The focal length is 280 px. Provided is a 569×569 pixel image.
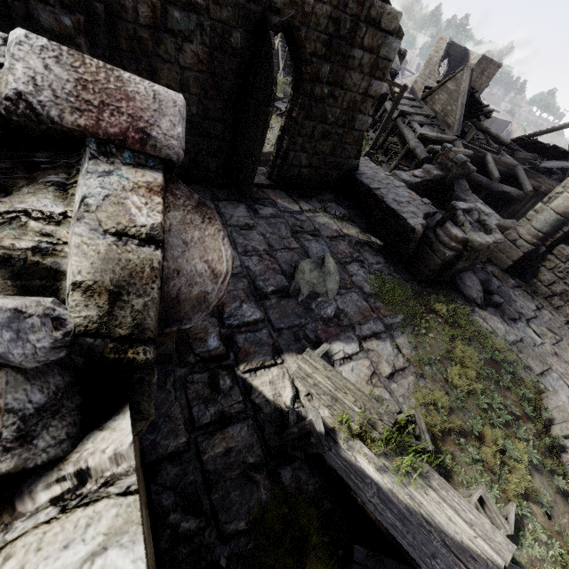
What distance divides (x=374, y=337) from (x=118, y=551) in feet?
21.2

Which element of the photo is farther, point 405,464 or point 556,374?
point 556,374

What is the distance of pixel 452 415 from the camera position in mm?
5648

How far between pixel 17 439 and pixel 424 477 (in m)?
5.23

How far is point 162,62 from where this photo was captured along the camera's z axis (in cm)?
598

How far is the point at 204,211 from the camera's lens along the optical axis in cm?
120

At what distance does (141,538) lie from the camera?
1.80 ft

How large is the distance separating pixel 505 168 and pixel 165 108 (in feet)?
76.6

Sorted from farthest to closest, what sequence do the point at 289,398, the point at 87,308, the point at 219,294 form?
1. the point at 289,398
2. the point at 219,294
3. the point at 87,308

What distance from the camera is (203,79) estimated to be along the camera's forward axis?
6.50 meters

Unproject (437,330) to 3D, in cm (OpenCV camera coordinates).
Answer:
(383, 114, 711)

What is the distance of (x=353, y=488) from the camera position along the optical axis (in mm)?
3852

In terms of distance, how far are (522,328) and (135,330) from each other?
11161 millimetres

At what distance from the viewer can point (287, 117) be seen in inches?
325

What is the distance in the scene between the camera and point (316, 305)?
6.54 meters

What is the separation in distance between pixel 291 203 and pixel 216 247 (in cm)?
851

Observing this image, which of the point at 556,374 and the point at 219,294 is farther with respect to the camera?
the point at 556,374

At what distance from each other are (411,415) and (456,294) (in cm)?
504

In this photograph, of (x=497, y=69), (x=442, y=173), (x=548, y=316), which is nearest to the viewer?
(x=548, y=316)

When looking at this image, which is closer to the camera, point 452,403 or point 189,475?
point 189,475

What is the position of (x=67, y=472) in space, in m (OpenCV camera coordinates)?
(-0.57, 0.49, 0.74)

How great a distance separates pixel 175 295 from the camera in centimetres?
103

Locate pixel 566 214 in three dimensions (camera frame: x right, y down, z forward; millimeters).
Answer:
(9395, -2323, 9469)
